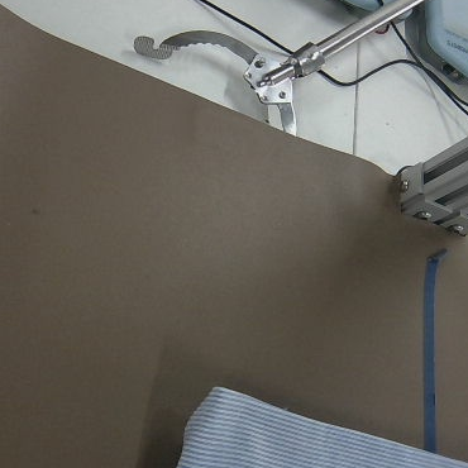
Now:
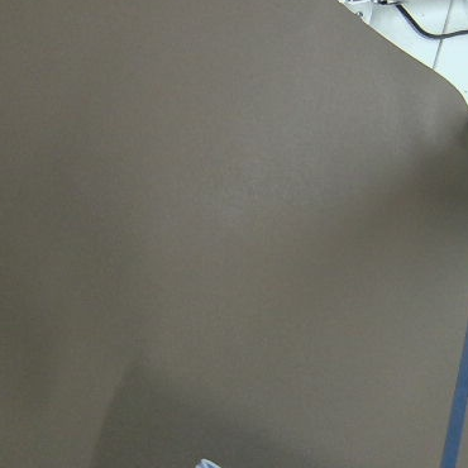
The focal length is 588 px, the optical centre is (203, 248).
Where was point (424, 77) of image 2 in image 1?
[346, 164]
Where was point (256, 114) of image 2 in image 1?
[221, 244]
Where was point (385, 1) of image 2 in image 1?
[301, 75]
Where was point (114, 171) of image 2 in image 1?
[128, 330]
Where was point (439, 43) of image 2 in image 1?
[356, 88]
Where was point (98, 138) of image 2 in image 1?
[109, 308]
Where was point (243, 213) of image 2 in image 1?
[230, 328]
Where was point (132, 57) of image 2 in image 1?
[118, 234]
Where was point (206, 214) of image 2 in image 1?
[203, 339]
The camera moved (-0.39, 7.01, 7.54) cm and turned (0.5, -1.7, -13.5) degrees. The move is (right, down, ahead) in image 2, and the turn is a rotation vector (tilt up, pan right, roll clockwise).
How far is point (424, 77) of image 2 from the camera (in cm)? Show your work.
In image 1: (346, 164)
Lens distortion: small
Without the rotation = (346, 164) rotated by (-0.5, 1.7, 13.5) degrees = (380, 207)
Parallax in y = 207 − 77 = 130 px
Pixels from centre = 207 − 248 = -41 px
Depth = (focal length × move down − pixels from centre × move ahead) / parallax = (588 × 7.01 − (-41) × 7.54) / 130 = (4121.88 − (-309.14)) / 130 = 4431.02 / 130 = 34.1 cm
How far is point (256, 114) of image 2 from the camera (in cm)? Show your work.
In image 1: (221, 244)
Lens distortion: small
Without the rotation = (221, 244) rotated by (-0.5, 1.7, 13.5) degrees = (238, 255)
Parallax in y = 255 − 114 = 141 px
Pixels from centre = 255 − 248 = 7 px
Depth = (focal length × move down − pixels from centre × move ahead) / parallax = (588 × 7.01 − 7 × 7.54) / 141 = (4121.88 − 52.78) / 141 = 4069.1 / 141 = 28.9 cm
